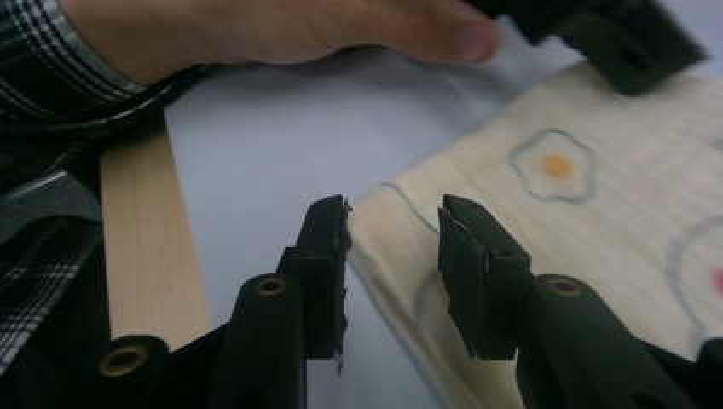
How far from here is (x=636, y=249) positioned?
10.4 centimetres

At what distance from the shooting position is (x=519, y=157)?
138mm

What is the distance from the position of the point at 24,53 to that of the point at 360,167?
0.483ft

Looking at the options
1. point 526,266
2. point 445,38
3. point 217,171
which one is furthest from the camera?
point 217,171

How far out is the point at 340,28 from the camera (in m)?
0.14

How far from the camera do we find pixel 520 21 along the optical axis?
0.13 m

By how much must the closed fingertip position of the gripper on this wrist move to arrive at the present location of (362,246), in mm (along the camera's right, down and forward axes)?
(-8, 8, 13)

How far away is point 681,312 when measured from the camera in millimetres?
93

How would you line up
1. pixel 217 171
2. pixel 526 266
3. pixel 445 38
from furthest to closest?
pixel 217 171, pixel 445 38, pixel 526 266

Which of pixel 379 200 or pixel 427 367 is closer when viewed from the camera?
pixel 427 367

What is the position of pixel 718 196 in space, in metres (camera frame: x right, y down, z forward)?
(0.122, -0.002, 0.125)

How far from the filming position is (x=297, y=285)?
69mm

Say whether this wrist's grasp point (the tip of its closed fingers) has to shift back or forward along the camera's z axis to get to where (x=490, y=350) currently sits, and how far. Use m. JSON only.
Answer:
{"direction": "back", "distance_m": 0.037}

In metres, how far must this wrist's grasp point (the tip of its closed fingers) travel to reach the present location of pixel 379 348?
0.04

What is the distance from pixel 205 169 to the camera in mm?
168

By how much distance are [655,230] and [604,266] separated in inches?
0.84

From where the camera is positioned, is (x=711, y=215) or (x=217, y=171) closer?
(x=711, y=215)

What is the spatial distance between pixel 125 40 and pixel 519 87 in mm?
170

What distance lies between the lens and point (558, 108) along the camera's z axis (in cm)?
15.3

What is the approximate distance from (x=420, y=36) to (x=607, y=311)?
0.11 metres

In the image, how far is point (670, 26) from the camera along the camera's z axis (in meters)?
0.13

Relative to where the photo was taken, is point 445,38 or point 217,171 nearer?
point 445,38

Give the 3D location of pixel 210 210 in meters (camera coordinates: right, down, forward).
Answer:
(-0.064, 0.003, 0.157)

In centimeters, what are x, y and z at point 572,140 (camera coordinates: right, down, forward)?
(8.2, -2.5, 14.3)

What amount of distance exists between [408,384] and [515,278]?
0.05 metres

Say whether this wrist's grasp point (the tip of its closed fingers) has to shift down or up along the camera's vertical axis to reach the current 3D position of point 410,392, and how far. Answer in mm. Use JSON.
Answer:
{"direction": "down", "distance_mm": 46}

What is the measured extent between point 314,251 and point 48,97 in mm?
175
